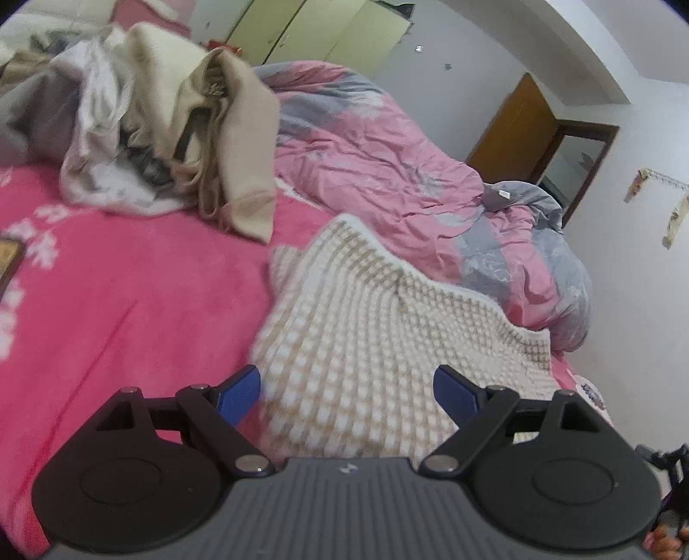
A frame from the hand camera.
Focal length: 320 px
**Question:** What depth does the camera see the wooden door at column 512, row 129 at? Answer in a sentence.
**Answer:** I'd estimate 2113 millimetres.

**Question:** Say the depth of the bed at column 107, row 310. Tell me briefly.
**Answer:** Roughly 175 millimetres from the viewpoint.

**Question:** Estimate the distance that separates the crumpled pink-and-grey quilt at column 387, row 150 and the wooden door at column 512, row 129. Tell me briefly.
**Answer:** Straight line: 1977 millimetres.

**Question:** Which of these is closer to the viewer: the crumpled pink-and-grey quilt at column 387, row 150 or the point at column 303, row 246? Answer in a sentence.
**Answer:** The point at column 303, row 246 is closest.

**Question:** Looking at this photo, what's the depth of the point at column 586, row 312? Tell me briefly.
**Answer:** Looks like 742 millimetres.

